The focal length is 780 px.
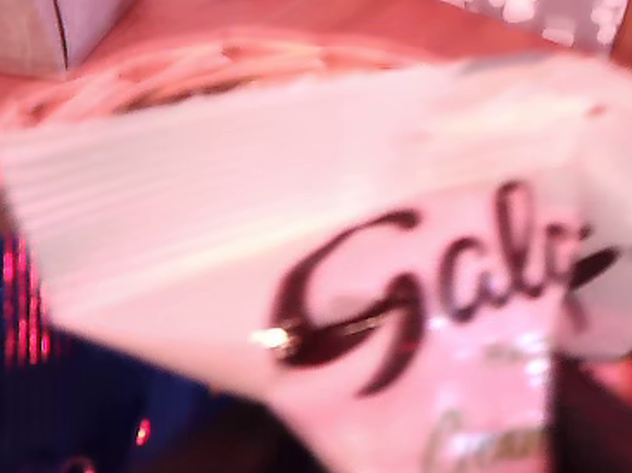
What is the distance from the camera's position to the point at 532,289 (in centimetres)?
8.8

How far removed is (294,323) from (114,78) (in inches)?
5.28

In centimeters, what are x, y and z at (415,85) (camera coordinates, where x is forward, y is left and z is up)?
(9.7, -1.2, 1.9)

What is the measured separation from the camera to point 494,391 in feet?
0.286

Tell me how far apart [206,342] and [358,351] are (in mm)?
18

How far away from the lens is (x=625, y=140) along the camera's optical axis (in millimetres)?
95

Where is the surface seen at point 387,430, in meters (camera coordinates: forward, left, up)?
(0.086, -0.008, -0.021)

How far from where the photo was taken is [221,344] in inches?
3.62

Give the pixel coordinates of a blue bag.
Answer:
[57,392]

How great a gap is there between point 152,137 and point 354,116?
0.080ft

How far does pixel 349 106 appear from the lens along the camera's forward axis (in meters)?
0.096

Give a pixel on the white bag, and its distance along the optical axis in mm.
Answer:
[420,271], 87 mm

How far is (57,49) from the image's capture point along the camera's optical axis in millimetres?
420

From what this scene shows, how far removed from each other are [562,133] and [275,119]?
0.116 feet

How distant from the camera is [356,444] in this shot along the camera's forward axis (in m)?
0.086

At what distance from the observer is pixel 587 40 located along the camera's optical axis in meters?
0.418
